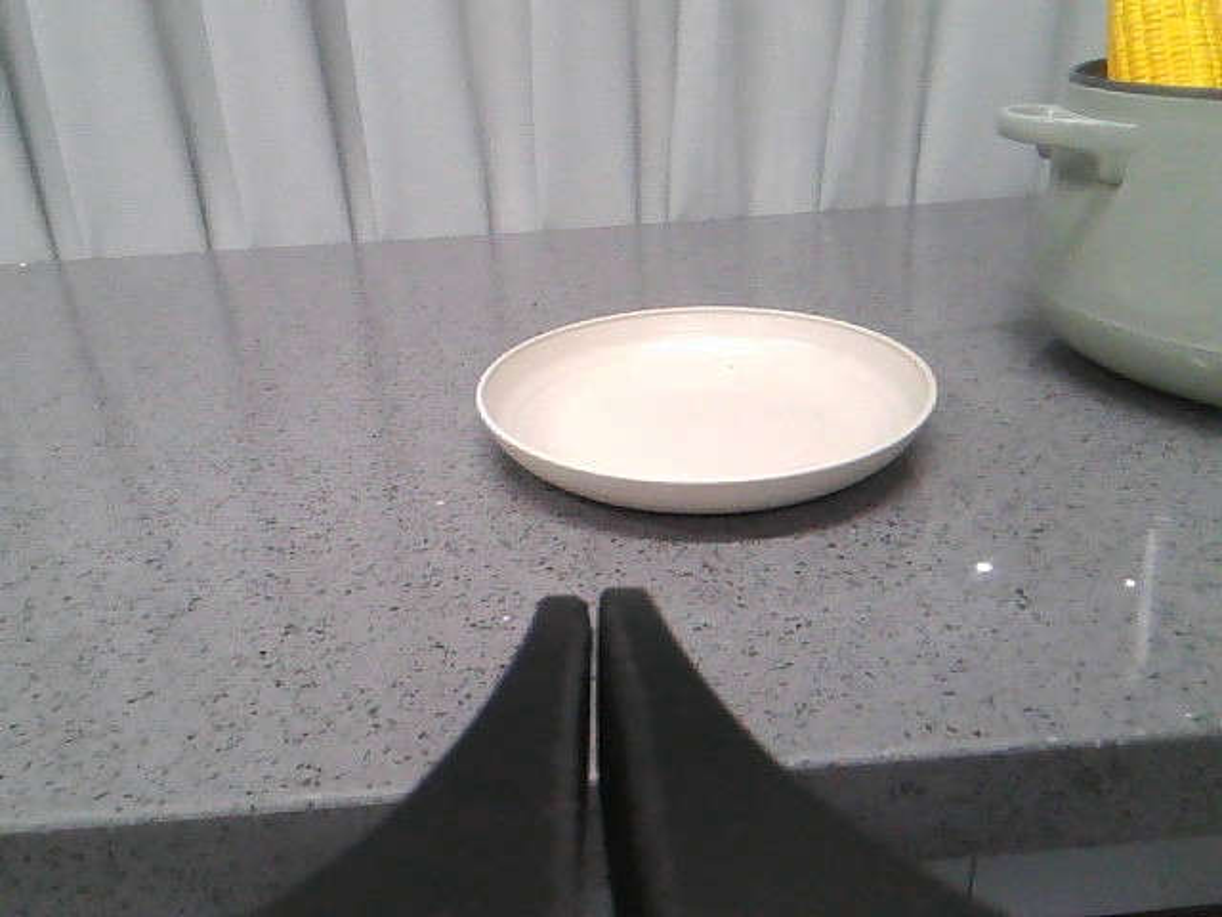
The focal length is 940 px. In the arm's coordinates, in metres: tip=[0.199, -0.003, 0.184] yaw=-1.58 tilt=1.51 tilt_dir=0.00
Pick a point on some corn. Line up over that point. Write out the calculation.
Corn: pixel (1165, 42)
Spot straight below the gripper: below the picture
Gap right in the picture ≈ 0.267 m
Gap up in the picture ≈ 0.356 m
Picture right, in the arm's axes = (cos(yaw), sin(yaw)) = (cos(-1.58), sin(-1.58)) = (-0.009, -1.000)
Picture up, in the arm's axes = (-sin(yaw), cos(yaw)) = (1.000, -0.009)
Move = gap right * picture right + gap up * picture up = 0.267 * (-0.009, -1.000) + 0.356 * (1.000, -0.009) = (0.354, -0.270) m
New position = tip + move = (0.199, -0.003) + (0.354, -0.270) = (0.553, -0.273) m
Distance to move = sqrt(0.354^2 + (-0.270)^2) = 0.445 m
Lined up already (within 0.02 m)? 0.445 >= 0.02, so no
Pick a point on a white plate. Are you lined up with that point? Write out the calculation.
White plate: pixel (701, 409)
Spot straight below the gripper: below the picture
Gap right in the picture ≈ 0.051 m
Gap up in the picture ≈ 0.299 m
Picture right, in the arm's axes = (cos(yaw), sin(yaw)) = (cos(-1.58), sin(-1.58)) = (-0.009, -1.000)
Picture up, in the arm's axes = (-sin(yaw), cos(yaw)) = (1.000, -0.009)
Move = gap right * picture right + gap up * picture up = 0.051 * (-0.009, -1.000) + 0.299 * (1.000, -0.009) = (0.299, -0.054) m
New position = tip + move = (0.199, -0.003) + (0.299, -0.054) = (0.498, -0.057) m
Distance to move = sqrt(0.299^2 + (-0.054)^2) = 0.304 m
Lined up (within 0.02 m)? 0.304 >= 0.02, so no
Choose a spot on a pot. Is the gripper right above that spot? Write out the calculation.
Pot: pixel (1131, 243)
Spot straight below the gripper: below the picture
Gap right in the picture ≈ 0.230 m
Gap up in the picture ≈ 0.291 m
Picture right, in the arm's axes = (cos(yaw), sin(yaw)) = (cos(-1.58), sin(-1.58)) = (-0.009, -1.000)
Picture up, in the arm's axes = (-sin(yaw), cos(yaw)) = (1.000, -0.009)
Move = gap right * picture right + gap up * picture up = 0.230 * (-0.009, -1.000) + 0.291 * (1.000, -0.009) = (0.289, -0.233) m
New position = tip + move = (0.199, -0.003) + (0.289, -0.233) = (0.488, -0.236) m
Distance to move = sqrt(0.289^2 + (-0.233)^2) = 0.371 m
Lined up (within 0.02 m)? 0.371 >= 0.02, so no
